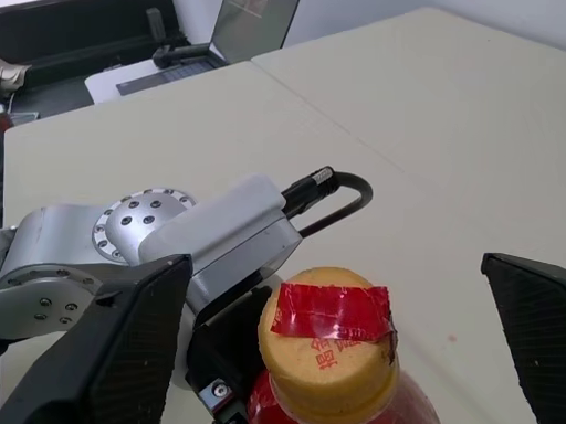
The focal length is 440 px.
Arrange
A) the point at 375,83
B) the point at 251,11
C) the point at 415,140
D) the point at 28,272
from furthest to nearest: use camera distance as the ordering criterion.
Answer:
1. the point at 251,11
2. the point at 375,83
3. the point at 415,140
4. the point at 28,272

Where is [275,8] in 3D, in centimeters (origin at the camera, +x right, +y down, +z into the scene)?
(-1.5, -42.1, 91.1)

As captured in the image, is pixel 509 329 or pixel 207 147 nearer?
pixel 509 329

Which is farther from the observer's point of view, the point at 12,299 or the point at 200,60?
the point at 200,60

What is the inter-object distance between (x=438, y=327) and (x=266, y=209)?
21.9 cm

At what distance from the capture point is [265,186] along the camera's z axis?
15.5 cm

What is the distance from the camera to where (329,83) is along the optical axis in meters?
0.648

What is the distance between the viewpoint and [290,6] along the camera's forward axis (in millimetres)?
871

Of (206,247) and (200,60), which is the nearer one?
(206,247)

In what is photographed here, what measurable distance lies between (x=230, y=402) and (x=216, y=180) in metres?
0.361

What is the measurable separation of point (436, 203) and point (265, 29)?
2.186ft

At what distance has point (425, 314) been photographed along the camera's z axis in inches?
12.68

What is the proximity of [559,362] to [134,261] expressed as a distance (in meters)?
0.160

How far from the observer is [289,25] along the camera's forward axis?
2.856ft

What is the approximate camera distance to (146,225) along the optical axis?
0.648ft

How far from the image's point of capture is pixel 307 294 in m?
0.100

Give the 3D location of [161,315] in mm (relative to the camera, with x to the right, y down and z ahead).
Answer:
(-24, 20, 85)

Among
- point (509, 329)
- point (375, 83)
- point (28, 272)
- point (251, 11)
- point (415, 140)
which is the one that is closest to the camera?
point (509, 329)

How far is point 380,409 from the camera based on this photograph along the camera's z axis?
93mm

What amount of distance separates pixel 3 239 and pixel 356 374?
0.216 meters

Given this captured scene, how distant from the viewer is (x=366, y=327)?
0.093 meters

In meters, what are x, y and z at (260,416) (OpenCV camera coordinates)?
(-0.006, 0.054, 0.112)

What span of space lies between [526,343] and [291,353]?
4.8 centimetres
